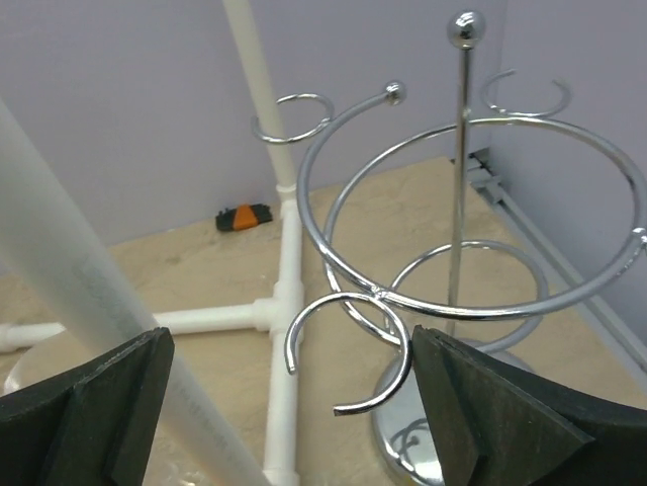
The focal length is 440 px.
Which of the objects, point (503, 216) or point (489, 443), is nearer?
point (489, 443)

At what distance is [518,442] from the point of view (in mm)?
81

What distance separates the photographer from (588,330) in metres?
0.41

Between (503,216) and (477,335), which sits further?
(503,216)

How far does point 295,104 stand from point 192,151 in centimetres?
14.6

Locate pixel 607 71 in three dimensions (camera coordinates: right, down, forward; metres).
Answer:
(0.243, -0.147, 0.390)

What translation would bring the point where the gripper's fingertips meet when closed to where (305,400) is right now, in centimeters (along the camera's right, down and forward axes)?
(-0.6, 10.6, 25.3)

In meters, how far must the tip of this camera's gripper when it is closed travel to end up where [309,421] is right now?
0.27

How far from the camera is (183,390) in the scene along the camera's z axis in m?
0.17

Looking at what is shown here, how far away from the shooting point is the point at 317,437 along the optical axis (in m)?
0.37

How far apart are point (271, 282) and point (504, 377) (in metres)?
0.43

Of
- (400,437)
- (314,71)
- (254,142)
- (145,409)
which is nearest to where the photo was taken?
(145,409)

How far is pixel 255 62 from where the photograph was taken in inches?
17.84

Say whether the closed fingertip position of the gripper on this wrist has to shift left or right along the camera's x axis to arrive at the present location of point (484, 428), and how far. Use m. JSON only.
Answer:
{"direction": "right", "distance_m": 0.046}

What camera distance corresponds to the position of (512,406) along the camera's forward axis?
0.277 feet

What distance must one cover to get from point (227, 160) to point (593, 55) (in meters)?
0.41

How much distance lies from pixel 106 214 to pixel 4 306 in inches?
7.12

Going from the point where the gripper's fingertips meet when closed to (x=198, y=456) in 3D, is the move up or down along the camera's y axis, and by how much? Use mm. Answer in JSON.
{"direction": "down", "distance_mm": 63}

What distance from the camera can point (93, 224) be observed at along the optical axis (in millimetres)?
590

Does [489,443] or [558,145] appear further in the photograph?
[558,145]

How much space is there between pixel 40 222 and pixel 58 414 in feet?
0.20

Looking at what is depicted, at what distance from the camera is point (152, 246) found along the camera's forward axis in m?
0.60

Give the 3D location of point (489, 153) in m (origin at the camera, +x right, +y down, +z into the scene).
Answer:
(0.236, -0.128, 0.642)

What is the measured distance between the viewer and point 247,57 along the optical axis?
0.45 meters

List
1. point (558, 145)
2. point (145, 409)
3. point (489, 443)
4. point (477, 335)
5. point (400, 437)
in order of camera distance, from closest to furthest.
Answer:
point (489, 443) → point (145, 409) → point (400, 437) → point (477, 335) → point (558, 145)

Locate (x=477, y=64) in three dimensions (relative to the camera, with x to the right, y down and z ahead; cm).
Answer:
(19.1, -22.2, 55.9)

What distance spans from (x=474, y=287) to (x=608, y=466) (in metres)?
0.42
